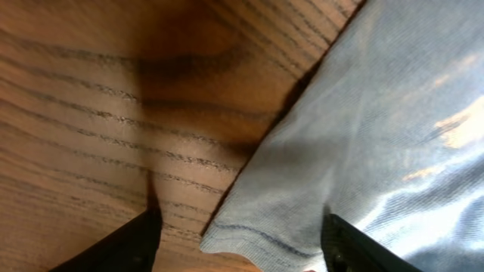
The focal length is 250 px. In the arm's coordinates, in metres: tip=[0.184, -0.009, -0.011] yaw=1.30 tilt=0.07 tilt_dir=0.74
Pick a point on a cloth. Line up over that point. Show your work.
Cloth: at (372, 151)
Going straight down, the gripper lands at: (240, 219)
Error right in the picture ≈ 0.045 m
Error up in the picture ≈ 0.031 m
Picture right, in the arm's axes = (cos(yaw), sin(yaw)) = (cos(1.30), sin(1.30)) = (0.267, 0.964)
Picture up, in the arm's axes = (-sin(yaw), cos(yaw)) = (-0.964, 0.267)
Move = error right × picture right + error up × picture up = 0.045 × (0.267, 0.964) + 0.031 × (-0.964, 0.267) = (-0.018, 0.052) m
Goal = tip + move = (0.184, -0.009) + (-0.018, 0.052) = (0.166, 0.043) m
Distance to move = √((-0.018)² + 0.052²) = 0.055 m
Already lined up (within 0.02 m)? 0.055 ≥ 0.02, so no
